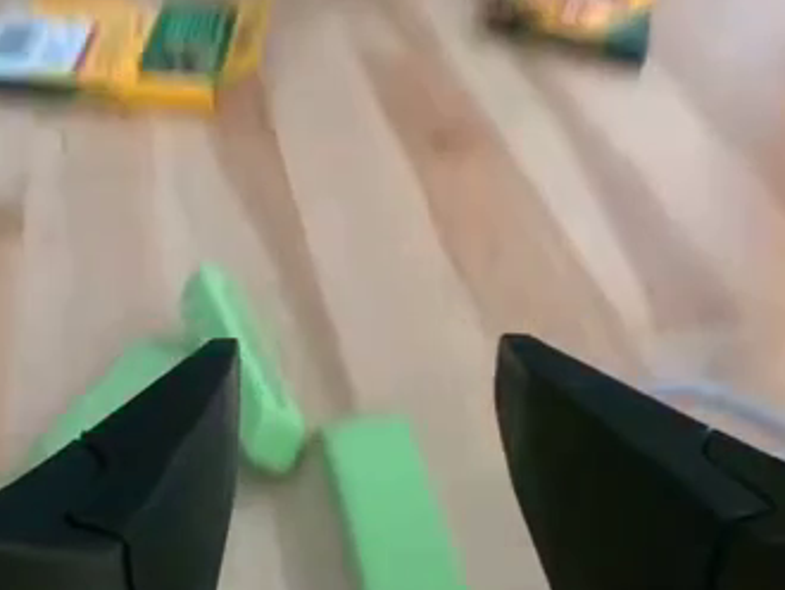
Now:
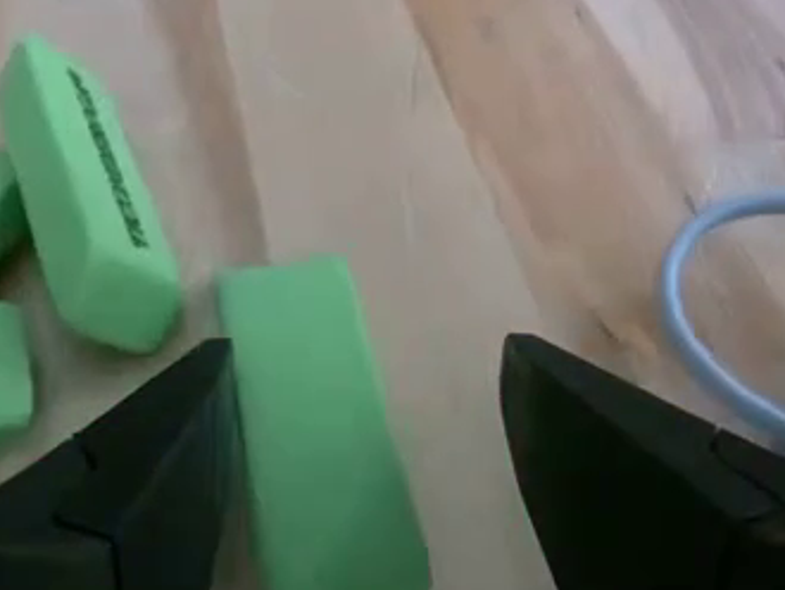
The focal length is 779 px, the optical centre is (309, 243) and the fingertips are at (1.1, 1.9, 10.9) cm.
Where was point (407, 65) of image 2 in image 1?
[440, 277]
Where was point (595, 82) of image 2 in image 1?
[571, 289]
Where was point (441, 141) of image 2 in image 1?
[469, 338]
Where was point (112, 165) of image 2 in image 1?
[260, 351]
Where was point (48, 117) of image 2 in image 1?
[223, 320]
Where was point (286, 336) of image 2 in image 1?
[371, 468]
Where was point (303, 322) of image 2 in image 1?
[385, 456]
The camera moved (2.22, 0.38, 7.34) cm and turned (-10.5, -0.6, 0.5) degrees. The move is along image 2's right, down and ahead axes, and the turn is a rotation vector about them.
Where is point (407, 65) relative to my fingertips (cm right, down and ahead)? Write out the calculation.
Same point in image 1: (440, 277)
Lens distortion: small
Corrected for the turn = (440, 277) rotated by (10.5, 0.6, -0.5) degrees = (449, 132)
Shift in y = 132 - 65 = 67 px
Pixels from centre = 132 - 243 = -111 px
Depth = (focal length · move down - pixels from centre · move ahead) / shift = (779 · 0.38 - (-111) · 7.34) / 67 = (296.02 - (-814.74)) / 67 = 1110.76 / 67 = 16.6 cm
Right of the camera = (x - centre x) · depth / focal length = (407 - 309) · 16.6 / 779 = 2.1 cm
Down from the camera = (y - centre y) · depth / focal length = (65 - 243) · 16.6 / 779 = -3.8 cm
Offset = (right, down, depth) - fingertips = (2.1, -3.8, 16.6) - (1.1, 1.9, 10.9) = (1.0, -5.7, 5.7) cm
If I closed now, would that point be between the fingertips? no
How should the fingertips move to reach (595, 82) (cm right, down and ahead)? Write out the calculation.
Same point in image 1: (571, 289)
Lens distortion: small
Corrected for the turn = (571, 289) rotated by (10.5, 0.6, -0.5) degrees = (582, 143)
Shift in y = 143 - 82 = 61 px
Pixels from centre = 143 - 243 = -100 px
Depth = (focal length · move down - pixels from centre · move ahead) / shift = (779 · 0.38 - (-100) · 7.34) / 61 = (296.02 - (-734)) / 61 = 1030.02 / 61 = 16.9 cm
Right of the camera = (x - centre x) · depth / focal length = (595 - 309) · 16.9 / 779 = 6.2 cm
Down from the camera = (y - centre y) · depth / focal length = (82 - 243) · 16.9 / 779 = -3.5 cm
Offset = (right, down, depth) - fingertips = (6.2, -3.5, 16.9) - (1.1, 1.9, 10.9) = (5.1, -5.4, 6.0) cm
If I closed now, would that point be between the fingertips? no
